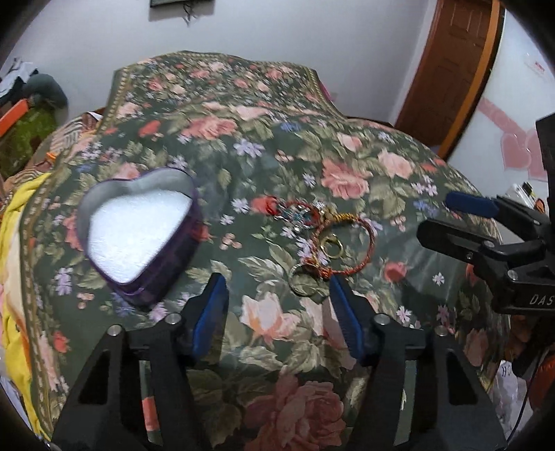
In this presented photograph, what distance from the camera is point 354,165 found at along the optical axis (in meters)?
0.230

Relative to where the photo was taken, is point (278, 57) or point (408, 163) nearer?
point (408, 163)

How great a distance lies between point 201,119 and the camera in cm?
22.2

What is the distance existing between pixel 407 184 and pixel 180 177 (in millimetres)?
218

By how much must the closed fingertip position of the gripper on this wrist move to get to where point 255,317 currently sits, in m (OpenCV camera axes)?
(-0.014, 0.023, -0.008)

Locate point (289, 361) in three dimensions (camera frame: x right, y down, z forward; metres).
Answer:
(0.006, 0.080, 0.106)

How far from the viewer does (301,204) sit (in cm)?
19.3

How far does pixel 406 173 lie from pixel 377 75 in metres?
1.974

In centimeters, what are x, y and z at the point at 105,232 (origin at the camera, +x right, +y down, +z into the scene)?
(-12.1, 0.6, 11.4)

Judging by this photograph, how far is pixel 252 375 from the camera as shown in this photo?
0.312 feet

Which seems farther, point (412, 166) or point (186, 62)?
point (186, 62)

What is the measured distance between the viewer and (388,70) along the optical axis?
142.4 cm

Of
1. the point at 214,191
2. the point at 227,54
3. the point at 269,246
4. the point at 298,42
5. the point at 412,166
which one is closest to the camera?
the point at 269,246

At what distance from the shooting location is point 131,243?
11.5 cm

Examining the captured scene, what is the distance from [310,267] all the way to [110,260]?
0.137 m

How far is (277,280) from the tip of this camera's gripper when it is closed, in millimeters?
12

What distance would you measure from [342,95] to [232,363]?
202.4cm

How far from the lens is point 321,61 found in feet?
4.198

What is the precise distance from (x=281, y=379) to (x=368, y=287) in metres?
0.093

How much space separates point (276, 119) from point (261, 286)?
207 millimetres

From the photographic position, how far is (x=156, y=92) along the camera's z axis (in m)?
0.428

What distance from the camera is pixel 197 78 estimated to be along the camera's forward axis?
0.525 meters

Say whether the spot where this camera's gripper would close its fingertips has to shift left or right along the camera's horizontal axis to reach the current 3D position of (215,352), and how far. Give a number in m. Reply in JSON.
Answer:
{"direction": "left", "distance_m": 0.036}

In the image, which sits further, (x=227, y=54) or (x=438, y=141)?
(x=438, y=141)

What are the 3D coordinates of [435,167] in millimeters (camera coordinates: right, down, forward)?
(196, -71, 208)

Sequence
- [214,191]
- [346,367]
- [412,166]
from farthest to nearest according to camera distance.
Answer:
1. [412,166]
2. [214,191]
3. [346,367]

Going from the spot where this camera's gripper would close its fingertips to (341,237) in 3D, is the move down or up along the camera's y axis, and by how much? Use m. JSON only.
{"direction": "up", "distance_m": 0.023}
